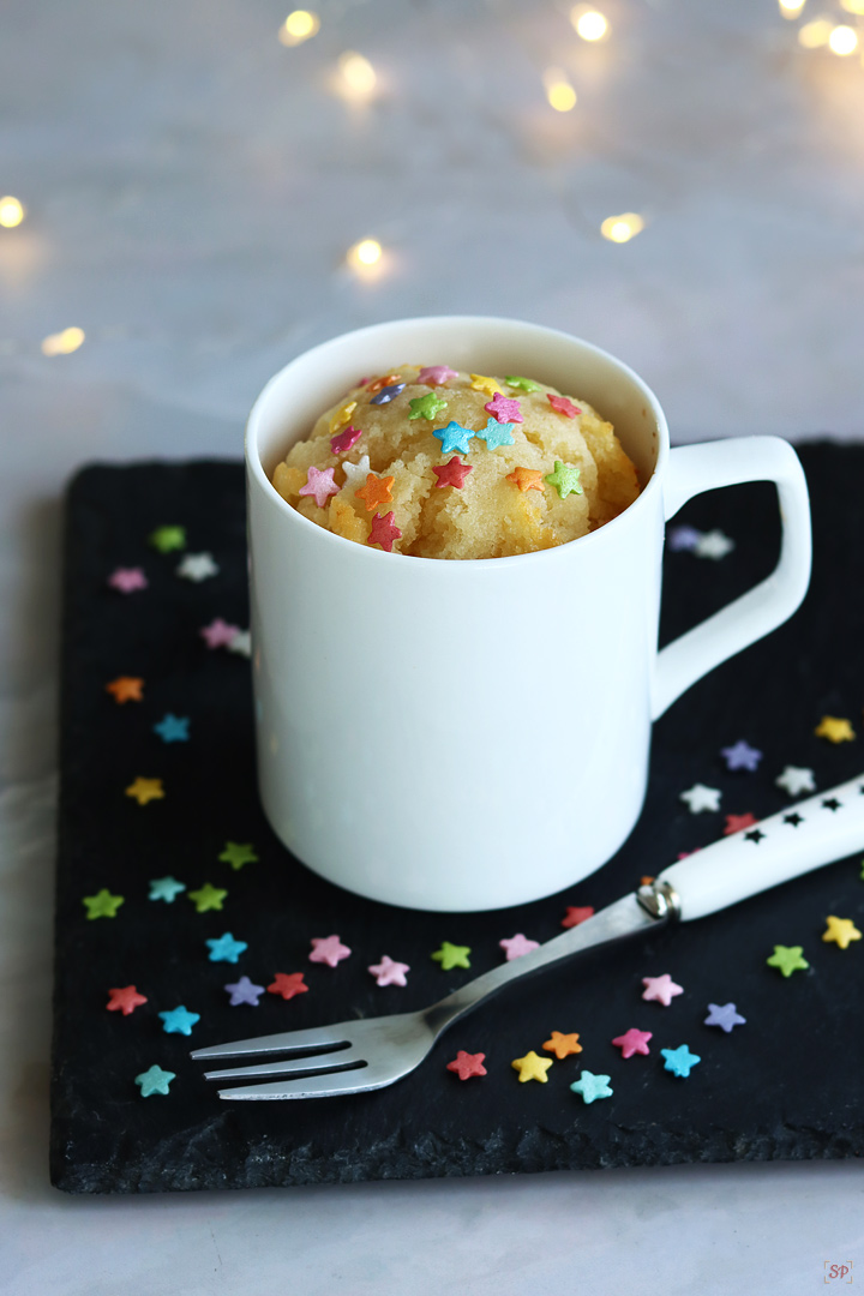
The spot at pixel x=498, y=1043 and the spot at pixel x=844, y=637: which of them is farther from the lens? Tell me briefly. The spot at pixel x=844, y=637 is farther.
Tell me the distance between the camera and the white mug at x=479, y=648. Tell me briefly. Looks like 42.4cm.
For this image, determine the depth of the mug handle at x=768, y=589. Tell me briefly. It's roughly 46.8cm from the lens.
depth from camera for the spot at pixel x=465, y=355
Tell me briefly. I'd say 47.3cm.
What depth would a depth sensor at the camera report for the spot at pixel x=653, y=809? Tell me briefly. It's about 48.9cm away.
